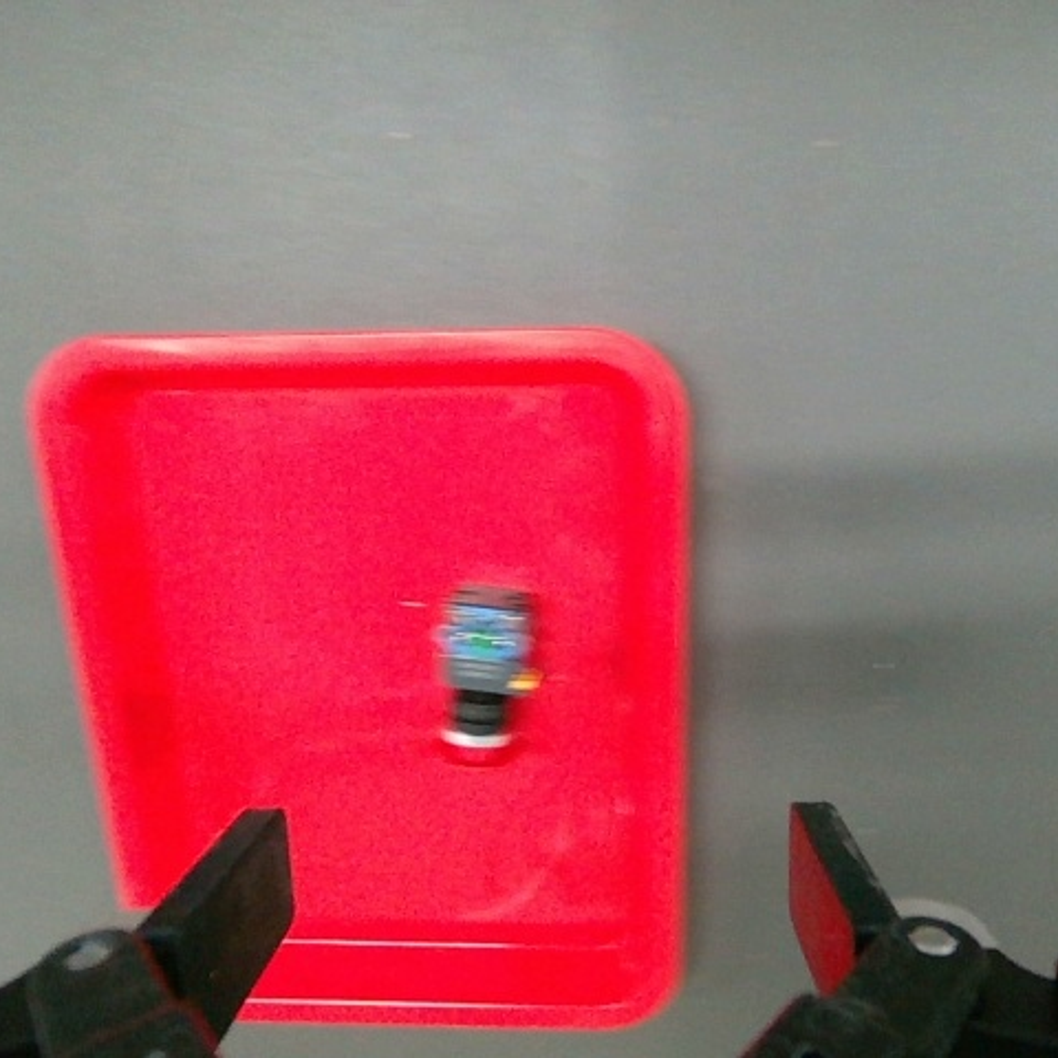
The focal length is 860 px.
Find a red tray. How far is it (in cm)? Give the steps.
Pixel: (274, 505)
Edges: (80, 678), (682, 678)
Span in the image = 682 - 80 = 602 px
True span: about 26.9 cm
Depth = focal length * true span / span in the image = 860 * 26.9 / 602 = 38.4 cm
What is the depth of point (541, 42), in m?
0.326
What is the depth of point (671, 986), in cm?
41.2
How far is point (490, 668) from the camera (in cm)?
36.3
